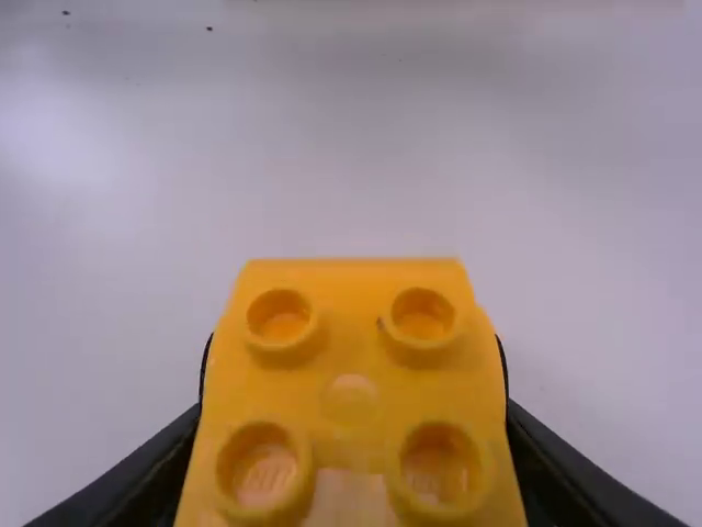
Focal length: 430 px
- Quick one: depth of point (238,259)?
- ~14.2 cm
- Measured from the camera, is point (56,456) farther than point (538,85)? Yes or no?
- No
- Where along the depth axis is point (57,170), counting from the camera?
- ~17.3 cm
- Depth of point (17,225) from the viewer?
- ~15.2 cm
- What's farther from the viewpoint: point (543,468) or point (670,416)?
- Point (670,416)
